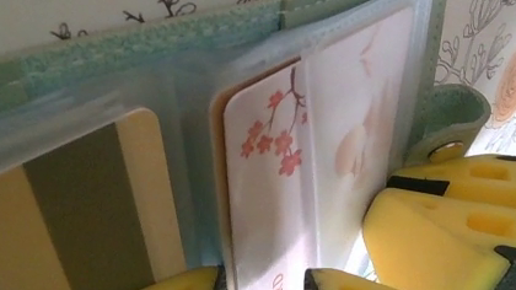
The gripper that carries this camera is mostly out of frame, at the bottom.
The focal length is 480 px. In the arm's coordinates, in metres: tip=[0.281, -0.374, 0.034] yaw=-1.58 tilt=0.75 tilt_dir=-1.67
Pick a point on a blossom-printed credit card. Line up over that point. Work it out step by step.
Blossom-printed credit card: at (274, 224)
Where the gripper would land: (256, 278)
Error right in the picture ≈ 0.005 m
Error up in the picture ≈ 0.011 m
Picture right, in the arm's axes = (cos(yaw), sin(yaw)) = (cos(-1.58), sin(-1.58)) = (-0.009, -1.000)
Picture up, in the arm's axes = (-sin(yaw), cos(yaw)) = (1.000, -0.009)
Move = error right · picture right + error up · picture up = 0.005 · (-0.009, -1.000) + 0.011 · (1.000, -0.009) = (0.011, -0.005) m
Target = tip + move = (0.281, -0.374) + (0.011, -0.005) = (0.292, -0.379) m
Length of the move = √(0.011² + (-0.005)²) = 0.012 m
Lined up to begin with (within 0.02 m)? 0.012 < 0.02, so yes
